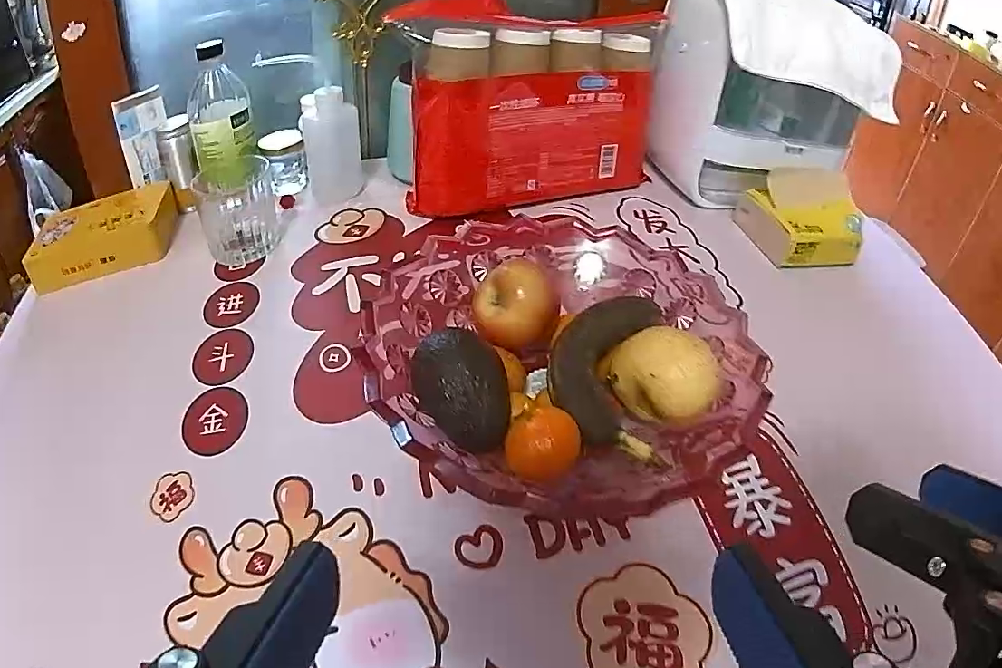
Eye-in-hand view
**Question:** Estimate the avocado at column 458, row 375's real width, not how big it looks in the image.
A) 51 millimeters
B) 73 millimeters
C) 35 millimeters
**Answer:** B)

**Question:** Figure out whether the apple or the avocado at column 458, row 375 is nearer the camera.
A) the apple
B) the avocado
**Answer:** B)

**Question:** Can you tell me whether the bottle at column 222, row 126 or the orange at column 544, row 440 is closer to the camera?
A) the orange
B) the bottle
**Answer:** A)

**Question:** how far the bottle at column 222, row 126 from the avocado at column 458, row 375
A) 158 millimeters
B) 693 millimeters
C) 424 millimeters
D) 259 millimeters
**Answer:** C)

